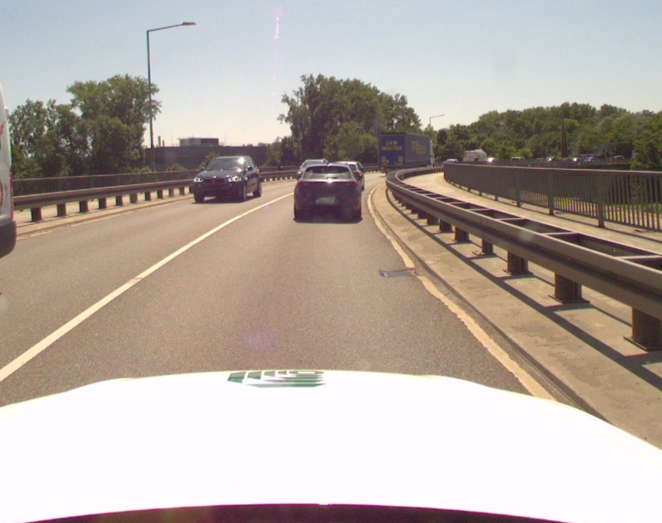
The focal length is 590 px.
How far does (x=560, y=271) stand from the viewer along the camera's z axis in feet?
17.1

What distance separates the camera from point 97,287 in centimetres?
700

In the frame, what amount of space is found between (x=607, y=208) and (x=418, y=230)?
325 cm

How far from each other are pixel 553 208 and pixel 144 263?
893 centimetres

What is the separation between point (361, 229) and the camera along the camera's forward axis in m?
13.2

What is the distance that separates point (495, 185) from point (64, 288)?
14.0 meters

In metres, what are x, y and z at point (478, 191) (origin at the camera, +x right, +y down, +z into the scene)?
(4.97, -2.41, 20.62)

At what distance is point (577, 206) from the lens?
39.4 ft

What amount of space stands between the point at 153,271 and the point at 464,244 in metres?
4.80

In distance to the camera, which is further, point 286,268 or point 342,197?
point 342,197

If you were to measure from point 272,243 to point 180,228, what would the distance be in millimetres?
3386

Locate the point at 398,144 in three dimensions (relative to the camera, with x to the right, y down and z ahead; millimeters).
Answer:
(5981, -10435, 53460)

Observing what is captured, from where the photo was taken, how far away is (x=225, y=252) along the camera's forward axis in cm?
968

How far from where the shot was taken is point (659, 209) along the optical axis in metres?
9.25

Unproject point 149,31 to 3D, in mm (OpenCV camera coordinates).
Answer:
(-9515, -11703, 28451)

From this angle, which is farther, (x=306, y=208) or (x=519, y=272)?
(x=306, y=208)

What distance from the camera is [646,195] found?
949 centimetres

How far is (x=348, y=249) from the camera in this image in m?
10.1

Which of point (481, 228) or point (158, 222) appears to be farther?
point (158, 222)

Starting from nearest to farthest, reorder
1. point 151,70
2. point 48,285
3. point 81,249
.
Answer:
1. point 48,285
2. point 81,249
3. point 151,70

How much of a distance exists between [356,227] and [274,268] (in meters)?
5.52

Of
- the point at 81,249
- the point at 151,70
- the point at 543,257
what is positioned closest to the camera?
the point at 543,257

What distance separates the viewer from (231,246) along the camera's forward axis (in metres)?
10.6
